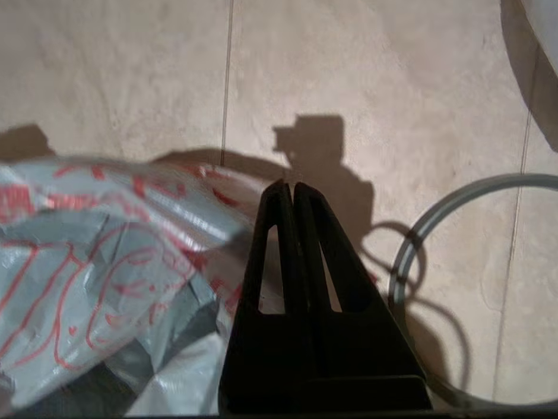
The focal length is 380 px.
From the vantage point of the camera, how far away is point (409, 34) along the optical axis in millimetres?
384

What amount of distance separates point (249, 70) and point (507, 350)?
397 millimetres

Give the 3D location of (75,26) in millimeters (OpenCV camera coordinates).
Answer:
(-223, -200, 408)

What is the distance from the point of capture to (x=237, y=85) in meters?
0.401

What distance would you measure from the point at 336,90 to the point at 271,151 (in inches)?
3.59

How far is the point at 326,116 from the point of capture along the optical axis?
15.64 inches

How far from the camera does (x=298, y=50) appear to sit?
393 millimetres

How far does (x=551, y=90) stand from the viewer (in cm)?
38.0

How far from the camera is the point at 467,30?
38.0 cm

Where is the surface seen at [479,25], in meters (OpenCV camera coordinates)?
(0.196, -0.180, 0.379)

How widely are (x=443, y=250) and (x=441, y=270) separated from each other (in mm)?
21

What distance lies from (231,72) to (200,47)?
42 mm

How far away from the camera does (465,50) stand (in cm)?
38.2

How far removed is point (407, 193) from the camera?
39.9cm

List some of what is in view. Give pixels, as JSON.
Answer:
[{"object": "bag", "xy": [31, 249]}]
